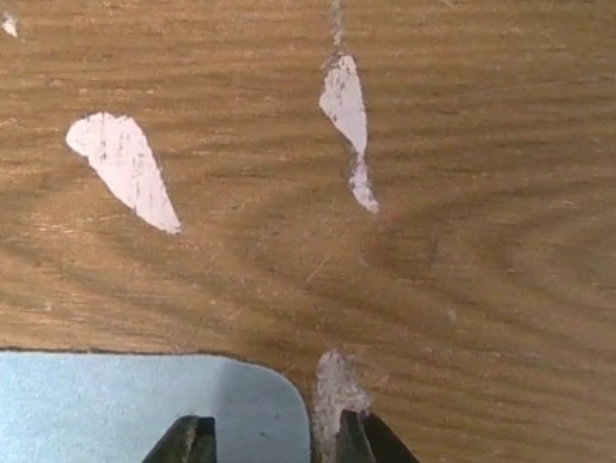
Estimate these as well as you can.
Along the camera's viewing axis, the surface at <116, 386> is 10 cm out.
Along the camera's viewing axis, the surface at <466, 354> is 10 cm out.
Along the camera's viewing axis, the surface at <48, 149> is 10 cm out.
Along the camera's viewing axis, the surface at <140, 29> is 10 cm out.
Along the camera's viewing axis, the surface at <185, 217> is 10 cm out.
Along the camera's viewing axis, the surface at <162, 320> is 10 cm out.
